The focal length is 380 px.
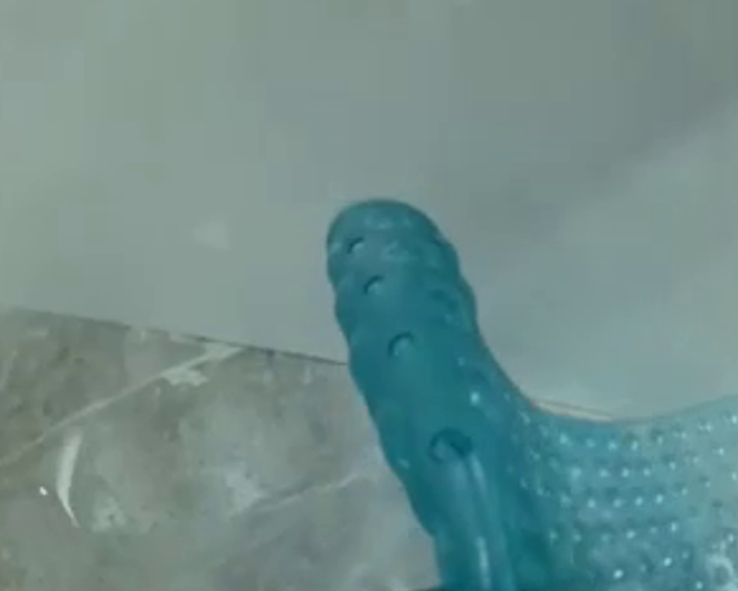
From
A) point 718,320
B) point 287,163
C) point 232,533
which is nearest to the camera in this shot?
point 232,533

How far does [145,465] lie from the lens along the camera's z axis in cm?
26.1

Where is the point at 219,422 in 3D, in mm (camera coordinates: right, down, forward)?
(-124, 96, 298)

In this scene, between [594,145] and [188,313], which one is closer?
[594,145]

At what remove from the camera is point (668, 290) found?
0.345 m

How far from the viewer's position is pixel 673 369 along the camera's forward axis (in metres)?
0.406

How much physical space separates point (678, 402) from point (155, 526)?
65.4 cm

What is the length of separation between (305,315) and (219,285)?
3.11 inches

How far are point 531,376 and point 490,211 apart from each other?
7.99 inches

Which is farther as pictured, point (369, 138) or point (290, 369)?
point (290, 369)

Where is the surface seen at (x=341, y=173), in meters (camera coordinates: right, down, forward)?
(-0.022, -0.091, 0.298)

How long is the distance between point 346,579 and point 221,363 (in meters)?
0.211

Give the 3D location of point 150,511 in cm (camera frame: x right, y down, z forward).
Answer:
(-16.7, 14.3, 24.2)

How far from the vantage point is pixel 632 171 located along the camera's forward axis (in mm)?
284

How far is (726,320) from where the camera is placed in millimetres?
364

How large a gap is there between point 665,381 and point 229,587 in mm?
562

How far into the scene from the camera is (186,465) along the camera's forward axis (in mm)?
268

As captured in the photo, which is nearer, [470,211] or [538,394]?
[470,211]

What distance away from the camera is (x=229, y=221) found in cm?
31.5

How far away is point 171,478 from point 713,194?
533 mm

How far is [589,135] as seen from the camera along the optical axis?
0.897 ft

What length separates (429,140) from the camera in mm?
284

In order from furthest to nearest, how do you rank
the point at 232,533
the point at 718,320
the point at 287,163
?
the point at 718,320 → the point at 287,163 → the point at 232,533
